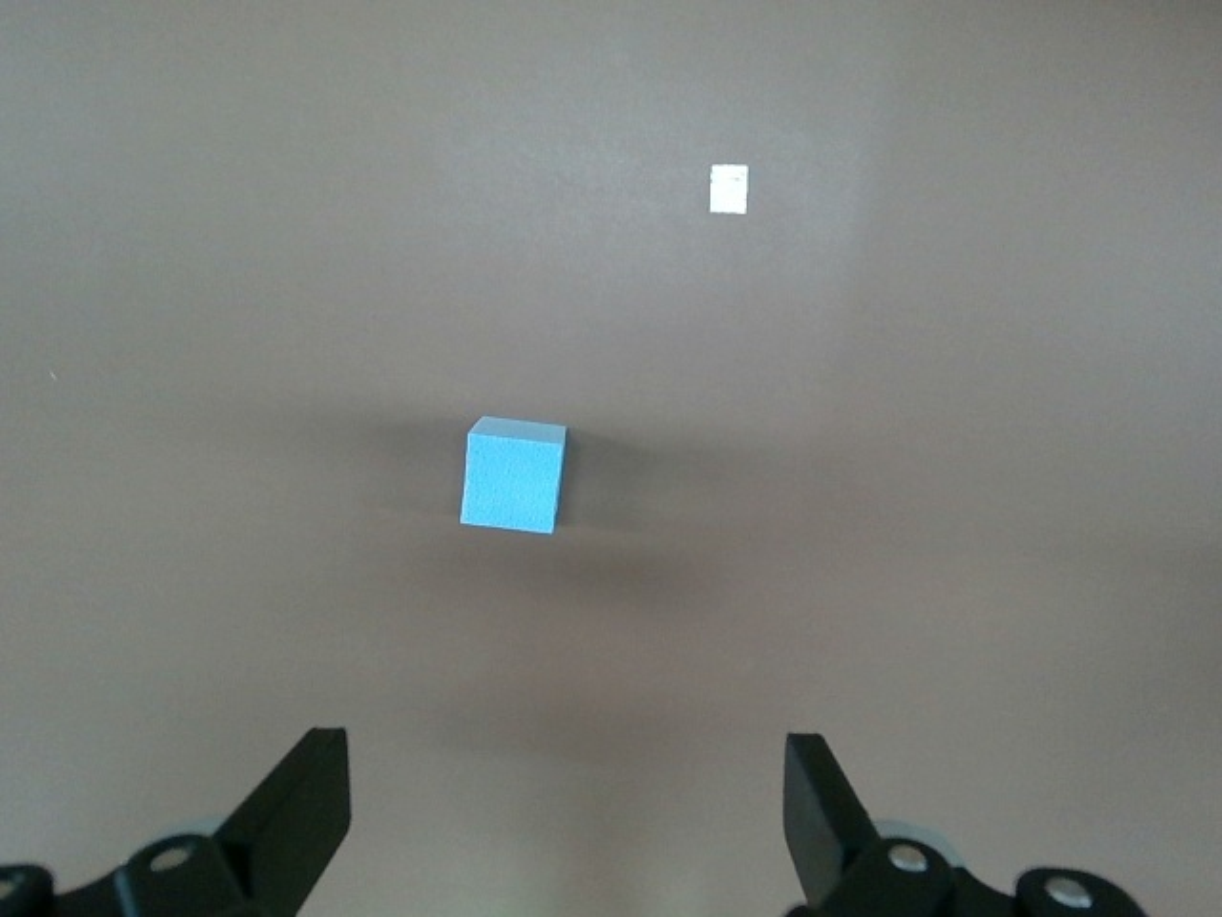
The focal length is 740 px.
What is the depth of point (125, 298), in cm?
49.4
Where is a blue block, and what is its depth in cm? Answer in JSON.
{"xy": [516, 457], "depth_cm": 46.4}
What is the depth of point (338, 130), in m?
0.47
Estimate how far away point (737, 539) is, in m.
0.55
